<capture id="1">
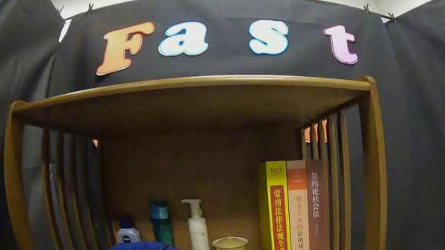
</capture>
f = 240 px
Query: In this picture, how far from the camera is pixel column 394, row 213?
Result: About 91.0cm.
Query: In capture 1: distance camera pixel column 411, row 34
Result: About 105.2cm.
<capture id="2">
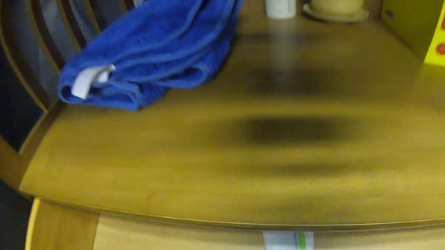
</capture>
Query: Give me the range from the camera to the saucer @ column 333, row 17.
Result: About 27.0cm.
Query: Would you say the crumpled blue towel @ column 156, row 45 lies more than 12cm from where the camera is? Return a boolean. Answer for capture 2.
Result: True
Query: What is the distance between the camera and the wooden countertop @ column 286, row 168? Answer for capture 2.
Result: About 13.7cm.
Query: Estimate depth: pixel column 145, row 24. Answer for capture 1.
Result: About 112.8cm.
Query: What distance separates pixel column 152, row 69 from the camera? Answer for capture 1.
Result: About 106.2cm.
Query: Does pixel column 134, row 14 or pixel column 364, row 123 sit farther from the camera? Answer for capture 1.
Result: Pixel column 134, row 14.
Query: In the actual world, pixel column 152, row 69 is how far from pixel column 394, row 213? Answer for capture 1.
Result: About 141.2cm.
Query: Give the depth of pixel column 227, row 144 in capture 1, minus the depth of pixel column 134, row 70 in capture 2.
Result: 44.9cm.
